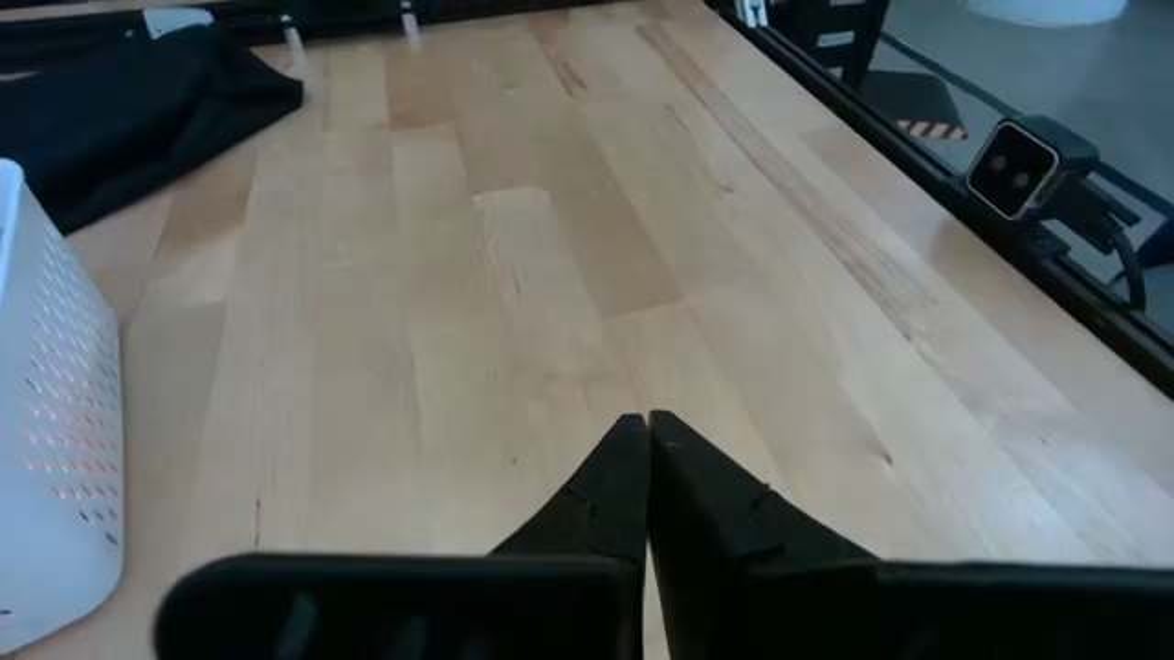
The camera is 22 cm above the table.
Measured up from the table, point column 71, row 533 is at 4 cm.
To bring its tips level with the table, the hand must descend 12 cm.
